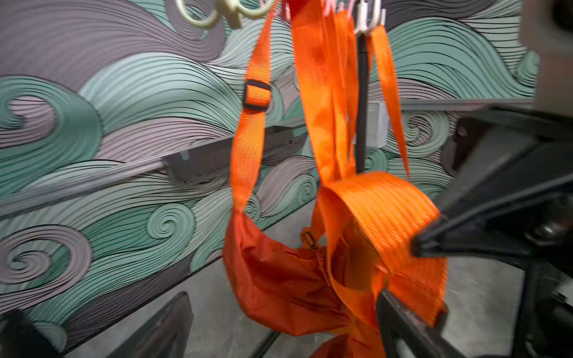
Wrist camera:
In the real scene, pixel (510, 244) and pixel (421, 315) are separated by 66 mm, point to point.
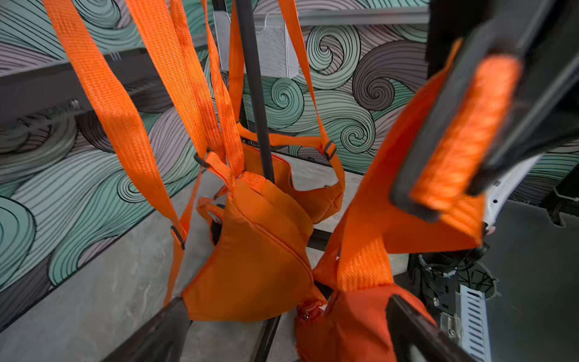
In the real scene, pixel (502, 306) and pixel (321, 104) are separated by 662 mm, point to point.
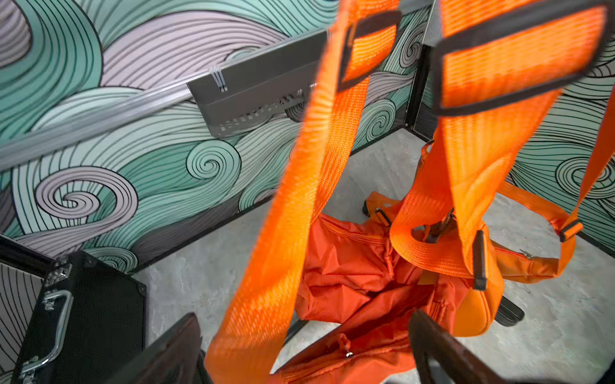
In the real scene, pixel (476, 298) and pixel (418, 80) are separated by 737 mm, point to point.
